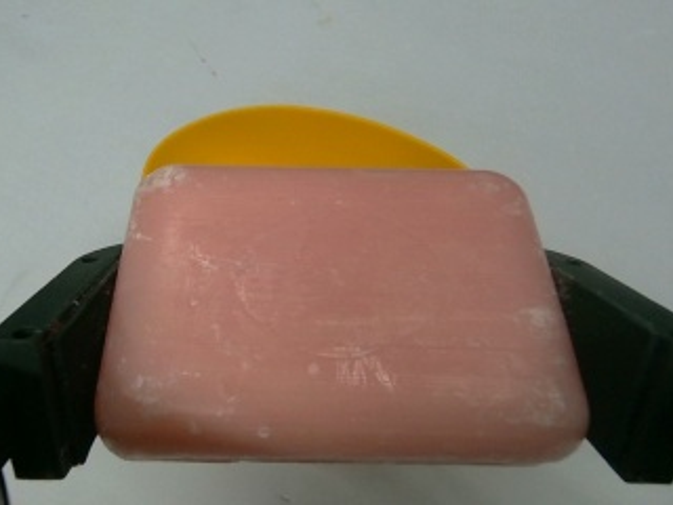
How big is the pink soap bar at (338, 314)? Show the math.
True size ~ 7.2 cm
Edges: (113, 312), (563, 317)
Size in pixels = sqrt((563 - 113)**2 + (317 - 312)**2) = 450 px
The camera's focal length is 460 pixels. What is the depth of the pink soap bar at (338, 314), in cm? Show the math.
Distance from the camera = focal length * true size / size in pixels = 460 * 7.2 / 450 = 7.4 cm
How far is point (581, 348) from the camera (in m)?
0.07
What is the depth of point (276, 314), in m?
0.07
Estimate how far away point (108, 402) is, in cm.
6.6
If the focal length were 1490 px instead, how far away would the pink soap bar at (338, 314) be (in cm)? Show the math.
Distance from the camera = focal length * true size / size in pixels = 1490 * 7.2 / 450 = 23.8 cm
